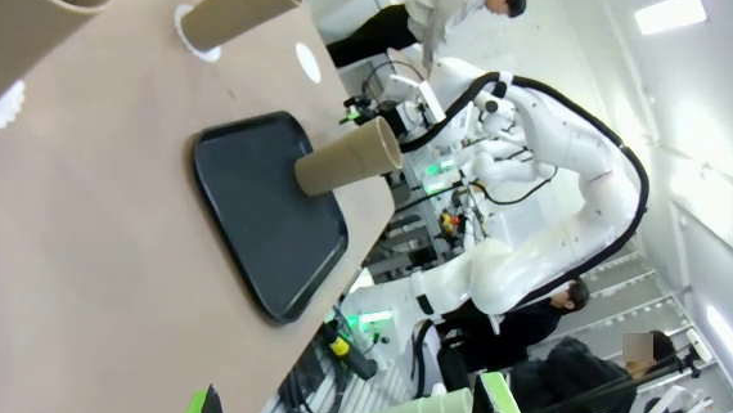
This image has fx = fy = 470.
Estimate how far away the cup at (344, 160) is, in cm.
74.7
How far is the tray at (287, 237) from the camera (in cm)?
65.7
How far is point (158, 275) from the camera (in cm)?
43.0
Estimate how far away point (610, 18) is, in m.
3.44
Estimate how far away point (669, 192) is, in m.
3.51
